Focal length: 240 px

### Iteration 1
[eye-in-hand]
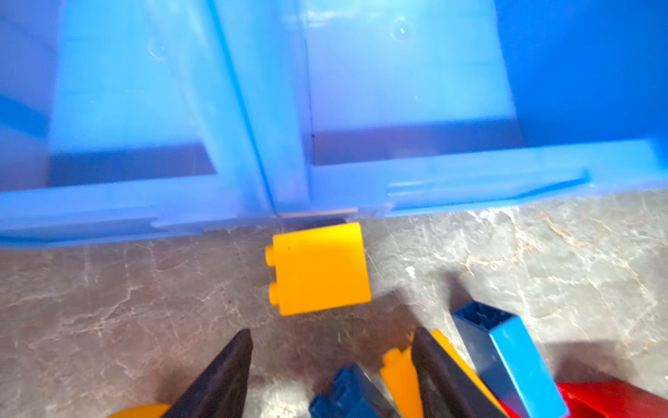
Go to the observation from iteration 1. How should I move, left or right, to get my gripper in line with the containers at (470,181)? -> Easy: right.

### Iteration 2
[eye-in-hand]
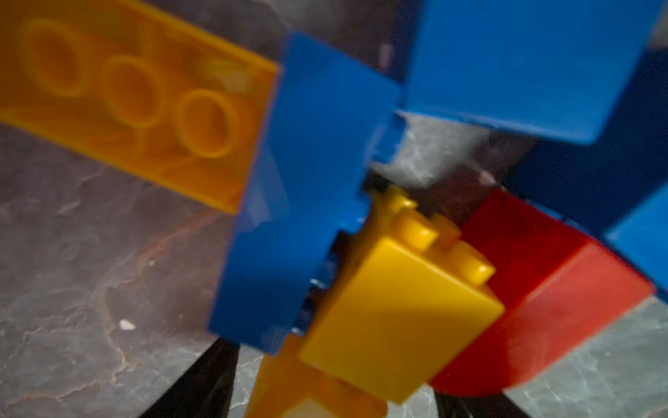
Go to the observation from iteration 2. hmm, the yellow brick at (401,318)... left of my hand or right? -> For the yellow brick at (401,318), it's right.

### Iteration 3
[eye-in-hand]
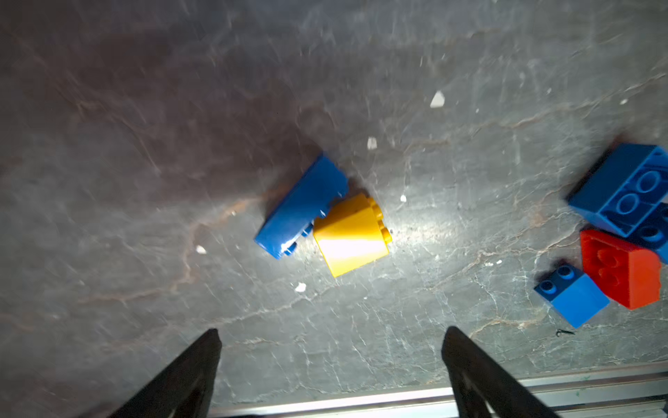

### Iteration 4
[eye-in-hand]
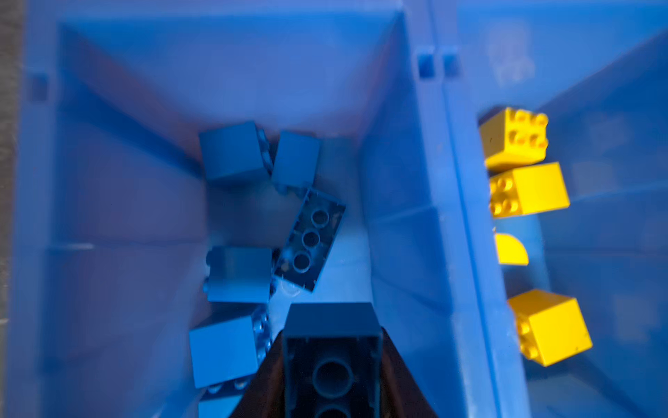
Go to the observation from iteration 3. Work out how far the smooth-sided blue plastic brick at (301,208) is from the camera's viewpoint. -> 5.4 inches or so.
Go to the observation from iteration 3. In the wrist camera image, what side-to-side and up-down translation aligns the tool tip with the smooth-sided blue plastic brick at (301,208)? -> You'd go 0.6 inches to the left and 1.0 inches up.
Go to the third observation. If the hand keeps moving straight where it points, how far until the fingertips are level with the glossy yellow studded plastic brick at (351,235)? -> 2.3 inches along the approach axis.
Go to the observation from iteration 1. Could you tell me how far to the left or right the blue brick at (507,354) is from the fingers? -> That's 2.9 inches to the right.
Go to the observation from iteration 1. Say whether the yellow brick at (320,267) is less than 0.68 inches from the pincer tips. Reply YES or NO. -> NO
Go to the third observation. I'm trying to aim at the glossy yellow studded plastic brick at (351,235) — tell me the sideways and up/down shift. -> 0.5 inches to the right and 0.4 inches up, then it's aligned.
